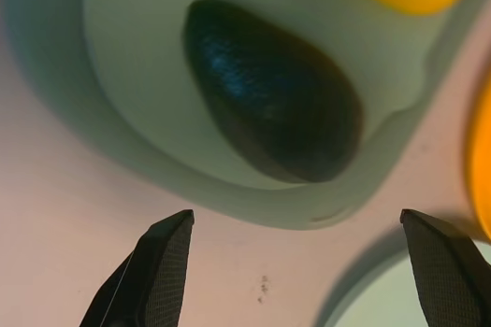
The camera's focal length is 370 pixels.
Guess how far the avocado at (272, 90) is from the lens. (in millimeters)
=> Depth: 182 mm.
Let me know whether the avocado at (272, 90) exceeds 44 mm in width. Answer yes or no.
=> yes
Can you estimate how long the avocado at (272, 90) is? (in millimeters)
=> 116 mm end to end.
